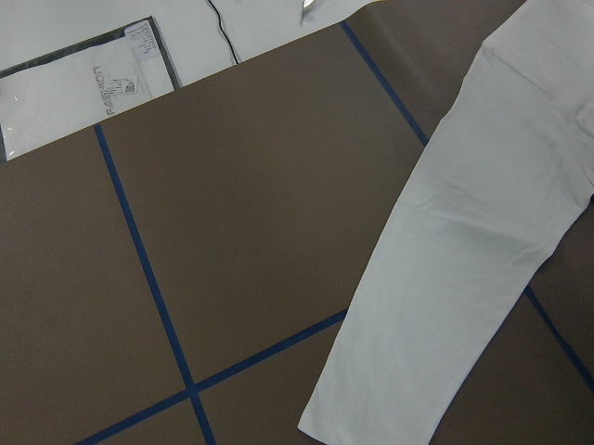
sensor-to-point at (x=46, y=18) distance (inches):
33.1
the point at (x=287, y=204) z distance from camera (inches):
22.2
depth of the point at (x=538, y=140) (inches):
22.7
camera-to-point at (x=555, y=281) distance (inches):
20.1
